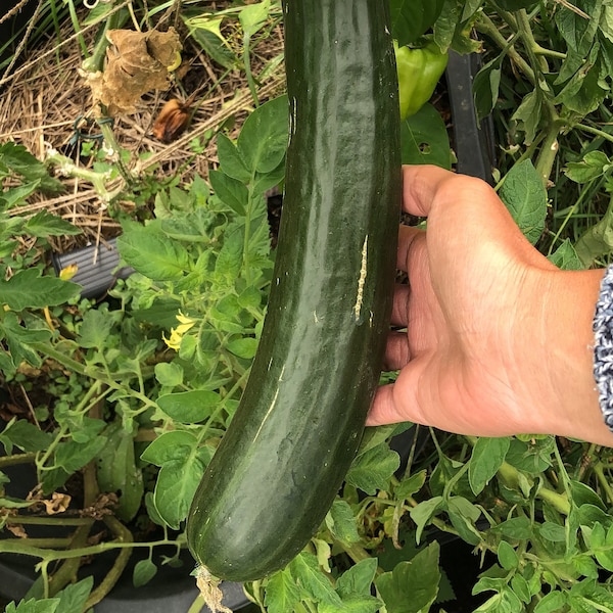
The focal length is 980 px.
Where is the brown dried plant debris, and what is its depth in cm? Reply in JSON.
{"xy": [134, 67], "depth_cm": 81.1}
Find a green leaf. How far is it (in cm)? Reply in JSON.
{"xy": [121, 471], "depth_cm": 82.4}
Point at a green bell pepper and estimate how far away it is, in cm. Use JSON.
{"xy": [418, 75], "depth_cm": 76.5}
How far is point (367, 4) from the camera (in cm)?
60.6
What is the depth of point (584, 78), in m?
0.687
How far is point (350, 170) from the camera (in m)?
0.618
